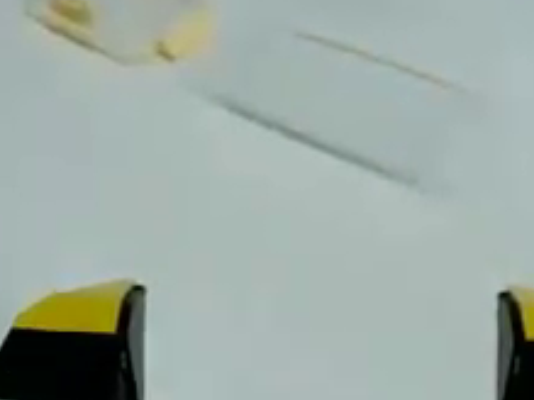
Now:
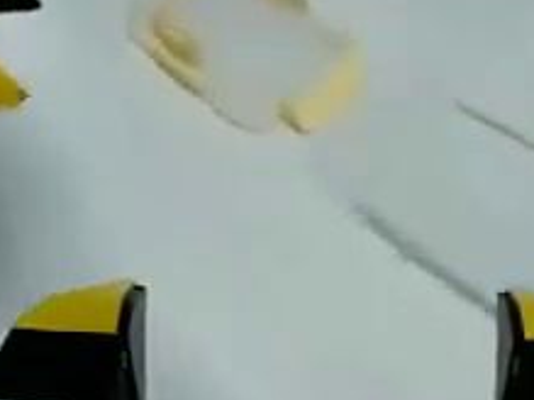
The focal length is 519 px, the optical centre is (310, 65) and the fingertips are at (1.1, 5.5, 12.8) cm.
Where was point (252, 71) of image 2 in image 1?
[131, 24]
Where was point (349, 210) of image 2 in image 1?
[214, 104]
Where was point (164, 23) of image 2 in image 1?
out of view
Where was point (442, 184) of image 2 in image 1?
[288, 82]
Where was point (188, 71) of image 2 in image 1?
[80, 29]
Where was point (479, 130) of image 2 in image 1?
[319, 48]
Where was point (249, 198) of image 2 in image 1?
[138, 105]
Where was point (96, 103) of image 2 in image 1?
[5, 61]
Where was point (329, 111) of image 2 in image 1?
[193, 43]
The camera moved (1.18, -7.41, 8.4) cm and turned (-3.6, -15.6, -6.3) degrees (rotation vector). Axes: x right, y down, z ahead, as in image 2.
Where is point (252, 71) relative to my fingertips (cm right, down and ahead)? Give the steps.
Match in image 1: (131, 24)
Lens distortion: small
Without the rotation = (131, 24) rotated by (3.6, 15.6, 6.3) degrees = (285, -17)
Disparity in y = -17 - 71 = -88 px
Pixels from centre = -17 - 65 = -82 px
Depth = (focal length × move down - pixels from centre × move ahead) / disparity = (519 × (-7.41) - (-82) × 8.4) / (-88) = (-3845.79 - (-688.8)) / (-88) = -3156.99 / (-88) = 35.9 cm
Right of the camera = (x - centre x) × depth / focal length = (252 - 310) × 35.9 / 519 = -4.0 cm
Down from the camera = (y - centre y) × depth / focal length = (71 - 65) × 35.9 / 519 = 0.4 cm
Offset = (right, down, depth) - fingertips = (-4.0, 0.4, 35.9) - (1.1, 5.5, 12.8) = (-5.1, -5.1, 23.1) cm
Between the fingers? no
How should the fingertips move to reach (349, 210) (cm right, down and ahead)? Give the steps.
Match in image 1: (214, 104)
Lens distortion: small
Without the rotation = (214, 104) rotated by (3.6, 15.6, 6.3) degrees = (354, 68)
Disparity in y = 68 - 210 = -142 px
Pixels from centre = 68 - 65 = 3 px
Depth = (focal length × move down - pixels from centre × move ahead) / disparity = (519 × (-7.41) - 3 × 8.4) / (-142) = (-3845.79 - 25.2) / (-142) = -3870.99 / (-142) = 27.3 cm
Right of the camera ≈ 2.1 cm
Down from the camera ≈ 7.9 cm
Offset = (right, down, depth) - fingertips = (2.1, 7.9, 27.3) - (1.1, 5.5, 12.8) = (1.0, 2.4, 14.5) cm
Between the fingers? no
